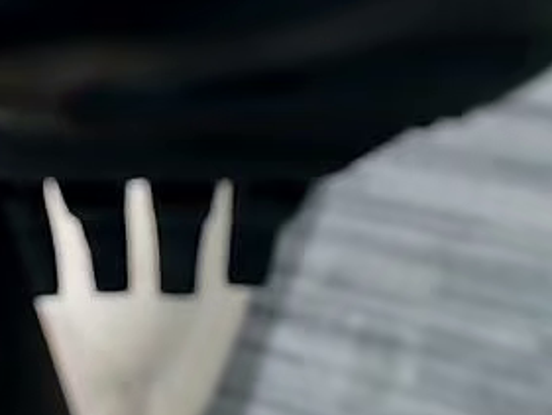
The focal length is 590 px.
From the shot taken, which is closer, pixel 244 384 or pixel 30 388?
pixel 30 388

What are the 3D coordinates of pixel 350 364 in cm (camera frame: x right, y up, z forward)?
(8.4, -17.8, 67.3)

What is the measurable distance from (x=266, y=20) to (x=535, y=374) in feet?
2.228

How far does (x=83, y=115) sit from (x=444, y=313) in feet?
2.213

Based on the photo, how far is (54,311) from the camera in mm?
282

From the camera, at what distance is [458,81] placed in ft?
0.209

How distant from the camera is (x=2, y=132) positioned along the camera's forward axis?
63 mm

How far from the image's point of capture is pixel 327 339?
2.265 feet

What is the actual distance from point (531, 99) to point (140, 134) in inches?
31.42

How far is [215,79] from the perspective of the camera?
5.6 cm

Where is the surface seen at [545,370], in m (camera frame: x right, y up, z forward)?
(0.274, -0.171, 0.648)

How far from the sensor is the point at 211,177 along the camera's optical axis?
0.079 metres

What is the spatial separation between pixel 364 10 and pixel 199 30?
0.013 m

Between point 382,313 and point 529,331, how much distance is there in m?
0.148

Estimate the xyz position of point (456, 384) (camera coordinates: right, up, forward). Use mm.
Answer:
(191, -190, 651)

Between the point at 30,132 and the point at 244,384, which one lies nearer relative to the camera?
the point at 30,132

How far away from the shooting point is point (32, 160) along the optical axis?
71mm

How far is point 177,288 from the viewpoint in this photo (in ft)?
0.390

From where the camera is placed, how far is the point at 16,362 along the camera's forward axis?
0.206 ft

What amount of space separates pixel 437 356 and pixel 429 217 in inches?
6.60

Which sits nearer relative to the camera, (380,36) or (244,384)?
(380,36)
